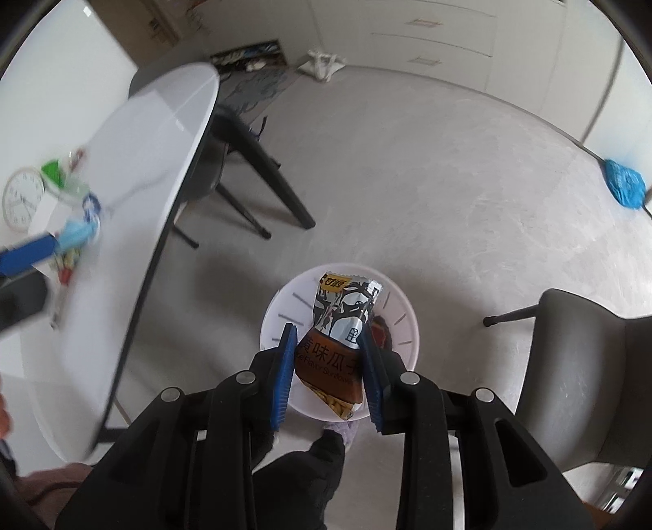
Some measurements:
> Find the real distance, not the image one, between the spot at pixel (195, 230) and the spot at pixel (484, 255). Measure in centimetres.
140.7 centimetres
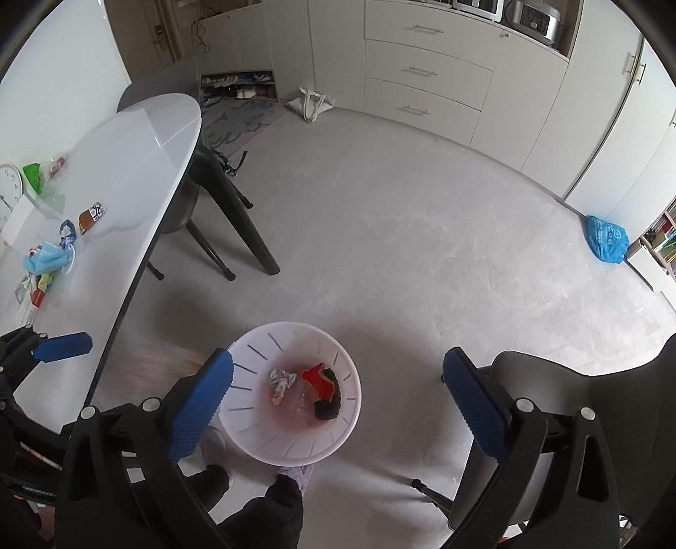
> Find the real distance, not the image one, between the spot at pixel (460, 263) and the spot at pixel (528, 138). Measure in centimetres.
100.3 centimetres
